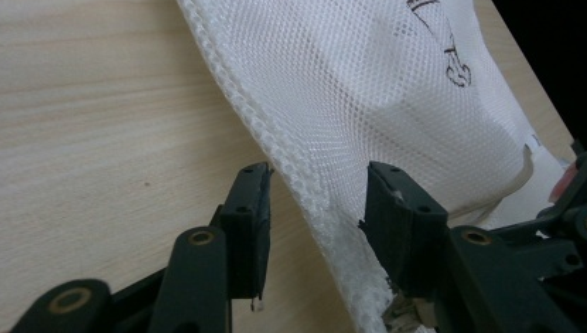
| viewer distance to the point at column 306, row 228 (cm) | 15 |
| estimated 3D distance, the point at column 207, row 209 to the point at column 430, row 156 (cm) | 14 |
| farther from viewpoint the point at column 430, row 156 vs the point at column 413, row 264 | point at column 430, row 156 |
